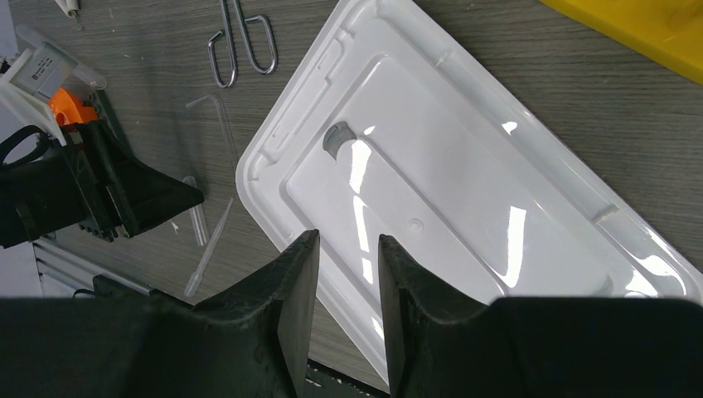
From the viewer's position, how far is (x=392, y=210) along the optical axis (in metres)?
0.274

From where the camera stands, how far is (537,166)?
218 mm

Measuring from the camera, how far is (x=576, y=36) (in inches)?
7.81

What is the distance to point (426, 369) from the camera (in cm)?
5.7

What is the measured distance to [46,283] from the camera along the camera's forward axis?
2.111 ft

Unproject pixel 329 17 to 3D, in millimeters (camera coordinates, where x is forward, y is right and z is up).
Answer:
(251, -17, 129)

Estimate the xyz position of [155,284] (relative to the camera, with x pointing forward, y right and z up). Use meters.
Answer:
(0.472, -0.263, -0.112)

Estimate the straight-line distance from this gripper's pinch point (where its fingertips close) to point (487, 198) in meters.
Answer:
0.130

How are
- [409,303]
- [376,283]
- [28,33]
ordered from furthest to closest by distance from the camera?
[28,33] → [376,283] → [409,303]

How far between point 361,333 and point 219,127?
236mm

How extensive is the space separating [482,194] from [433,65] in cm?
9.1

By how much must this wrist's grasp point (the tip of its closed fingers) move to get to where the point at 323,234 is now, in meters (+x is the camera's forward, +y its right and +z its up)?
(0.163, -0.023, -0.013)

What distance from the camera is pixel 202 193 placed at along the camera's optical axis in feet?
1.258

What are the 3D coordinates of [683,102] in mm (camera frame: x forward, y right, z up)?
(183, 170, 51)

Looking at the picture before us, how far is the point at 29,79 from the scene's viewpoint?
25.6 cm

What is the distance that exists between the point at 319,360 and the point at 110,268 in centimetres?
36.8

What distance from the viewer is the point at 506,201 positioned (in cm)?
23.4

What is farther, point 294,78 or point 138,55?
point 138,55

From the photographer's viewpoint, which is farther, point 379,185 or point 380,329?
point 380,329

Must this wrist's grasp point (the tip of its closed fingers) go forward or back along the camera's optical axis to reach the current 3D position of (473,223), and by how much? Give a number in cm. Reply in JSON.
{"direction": "forward", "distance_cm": 9.7}

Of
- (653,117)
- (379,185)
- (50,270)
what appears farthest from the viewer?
(50,270)

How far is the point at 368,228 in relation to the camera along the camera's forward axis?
0.289 meters

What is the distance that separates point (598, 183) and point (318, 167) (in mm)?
195

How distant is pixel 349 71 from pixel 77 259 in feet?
1.854

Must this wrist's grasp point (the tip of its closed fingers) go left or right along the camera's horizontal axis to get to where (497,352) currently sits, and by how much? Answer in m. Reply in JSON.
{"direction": "right", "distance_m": 0.018}

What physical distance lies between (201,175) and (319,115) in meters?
0.170

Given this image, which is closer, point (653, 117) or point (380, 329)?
point (653, 117)
